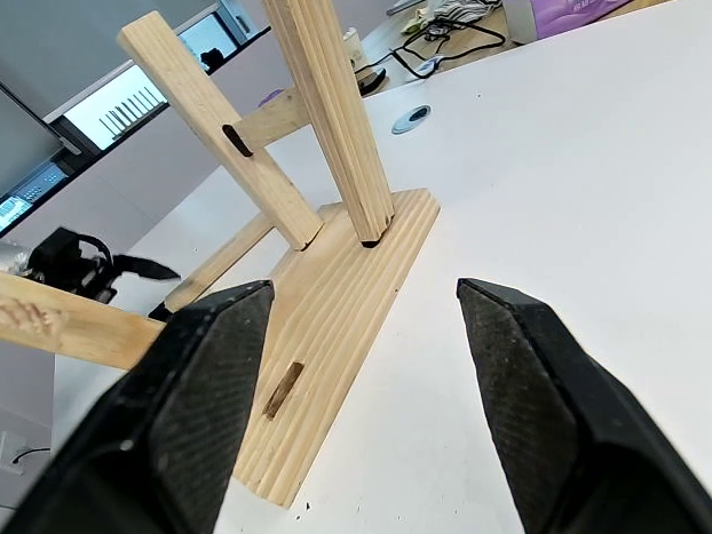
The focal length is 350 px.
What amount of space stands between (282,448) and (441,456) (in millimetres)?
92

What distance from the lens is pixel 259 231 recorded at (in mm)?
477

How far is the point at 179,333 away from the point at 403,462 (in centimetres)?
14.5

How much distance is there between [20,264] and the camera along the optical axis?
346mm

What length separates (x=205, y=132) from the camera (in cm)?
29.7

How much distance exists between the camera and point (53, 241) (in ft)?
1.165

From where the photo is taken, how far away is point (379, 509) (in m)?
0.160

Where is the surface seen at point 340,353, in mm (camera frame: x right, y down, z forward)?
(-10, 57, 224)

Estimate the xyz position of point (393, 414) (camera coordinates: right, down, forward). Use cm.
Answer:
(2.0, 8.1, 18.7)

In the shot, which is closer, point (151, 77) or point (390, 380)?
point (390, 380)

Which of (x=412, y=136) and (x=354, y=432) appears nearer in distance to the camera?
(x=354, y=432)

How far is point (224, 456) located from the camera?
7.0cm

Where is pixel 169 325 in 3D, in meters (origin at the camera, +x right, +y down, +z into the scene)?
(-0.036, 0.011, 0.068)

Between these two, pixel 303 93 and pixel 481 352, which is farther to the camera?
pixel 303 93

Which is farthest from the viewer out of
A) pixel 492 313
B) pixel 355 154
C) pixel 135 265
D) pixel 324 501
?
pixel 135 265

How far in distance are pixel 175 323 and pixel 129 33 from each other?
1.017ft

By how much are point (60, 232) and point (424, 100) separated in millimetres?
462

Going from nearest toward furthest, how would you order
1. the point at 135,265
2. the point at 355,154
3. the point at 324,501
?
1. the point at 324,501
2. the point at 355,154
3. the point at 135,265

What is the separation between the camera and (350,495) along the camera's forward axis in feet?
0.559

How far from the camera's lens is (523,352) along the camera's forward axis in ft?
0.208

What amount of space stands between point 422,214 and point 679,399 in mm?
197

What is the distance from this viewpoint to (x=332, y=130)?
232 millimetres

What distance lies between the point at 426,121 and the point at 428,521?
0.413m
